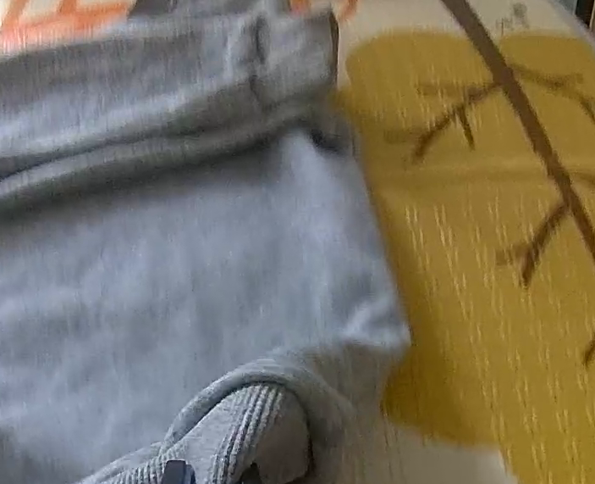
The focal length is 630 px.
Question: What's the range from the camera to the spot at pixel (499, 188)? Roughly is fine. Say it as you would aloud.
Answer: sixteen inches

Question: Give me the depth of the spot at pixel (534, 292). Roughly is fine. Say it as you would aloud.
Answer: thirteen inches

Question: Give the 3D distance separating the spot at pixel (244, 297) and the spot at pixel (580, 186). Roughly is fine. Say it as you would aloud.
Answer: nine inches

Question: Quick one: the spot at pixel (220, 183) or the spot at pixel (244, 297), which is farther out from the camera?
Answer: the spot at pixel (220, 183)

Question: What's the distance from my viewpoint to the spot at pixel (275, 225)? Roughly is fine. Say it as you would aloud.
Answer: fifteen inches

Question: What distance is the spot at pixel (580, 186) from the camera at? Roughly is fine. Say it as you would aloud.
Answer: sixteen inches

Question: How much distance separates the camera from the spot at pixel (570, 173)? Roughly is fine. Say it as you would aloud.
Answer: sixteen inches

